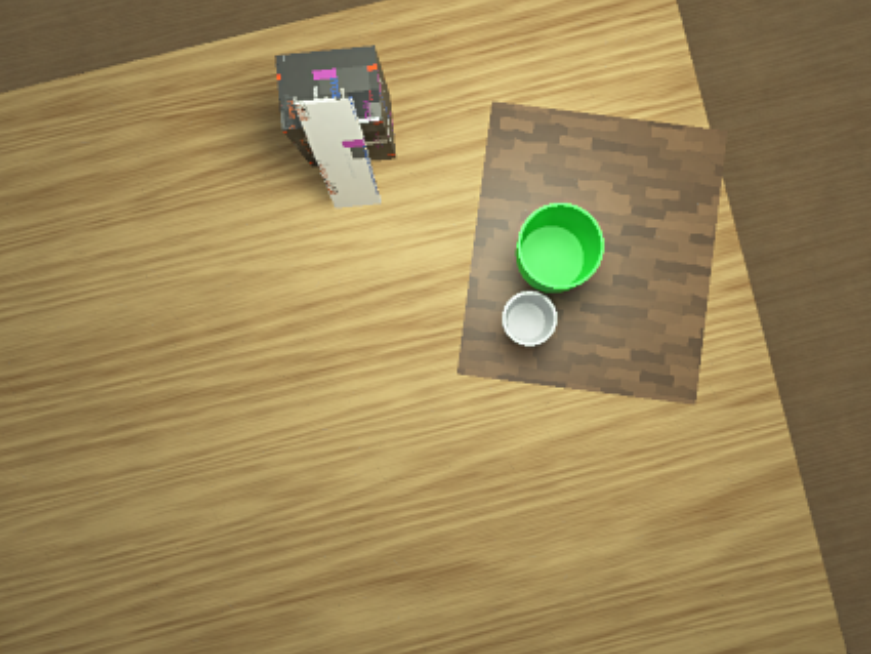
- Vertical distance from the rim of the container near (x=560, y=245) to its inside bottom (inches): 3.6
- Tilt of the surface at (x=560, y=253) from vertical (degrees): 90
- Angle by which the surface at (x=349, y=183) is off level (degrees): 69
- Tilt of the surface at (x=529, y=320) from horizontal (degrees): 1
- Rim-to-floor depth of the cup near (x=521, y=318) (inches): 2.1
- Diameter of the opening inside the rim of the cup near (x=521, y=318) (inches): 2.4
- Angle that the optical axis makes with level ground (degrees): 85
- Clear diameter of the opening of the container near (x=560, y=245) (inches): 3.8
